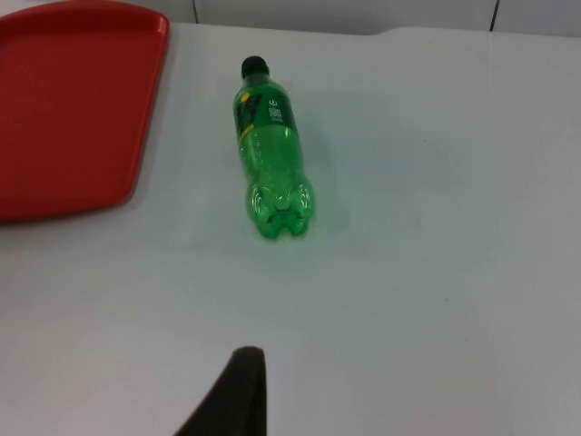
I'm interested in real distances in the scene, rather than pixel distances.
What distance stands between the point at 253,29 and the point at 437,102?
10.67 inches

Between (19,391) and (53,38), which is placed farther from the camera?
(53,38)

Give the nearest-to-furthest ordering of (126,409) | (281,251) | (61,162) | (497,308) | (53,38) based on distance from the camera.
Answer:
(126,409) < (497,308) < (281,251) < (61,162) < (53,38)

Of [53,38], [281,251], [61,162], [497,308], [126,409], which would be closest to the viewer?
[126,409]

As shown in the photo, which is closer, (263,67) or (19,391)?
(19,391)

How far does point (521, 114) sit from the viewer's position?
0.601 meters

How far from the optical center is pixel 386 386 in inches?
16.22

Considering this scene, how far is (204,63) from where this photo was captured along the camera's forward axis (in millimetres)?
692

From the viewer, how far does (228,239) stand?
0.509 metres

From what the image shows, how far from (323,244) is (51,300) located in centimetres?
24.0

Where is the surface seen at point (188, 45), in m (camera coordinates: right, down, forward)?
(-0.130, -0.243, 0.717)

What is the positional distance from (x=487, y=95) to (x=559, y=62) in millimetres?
114

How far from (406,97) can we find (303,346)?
1.100 feet

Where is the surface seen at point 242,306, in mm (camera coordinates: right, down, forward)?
(-39, 61, 462)

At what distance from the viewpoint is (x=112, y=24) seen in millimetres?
736

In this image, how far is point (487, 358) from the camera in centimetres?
42.3

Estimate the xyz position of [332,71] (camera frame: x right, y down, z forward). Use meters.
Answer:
(0.052, -0.197, 0.670)

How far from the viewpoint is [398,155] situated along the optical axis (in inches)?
22.44

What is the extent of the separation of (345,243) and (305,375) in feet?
0.435

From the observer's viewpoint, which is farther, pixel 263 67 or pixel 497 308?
pixel 263 67

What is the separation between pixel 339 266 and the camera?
0.484 metres

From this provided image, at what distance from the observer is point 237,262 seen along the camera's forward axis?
0.491 metres
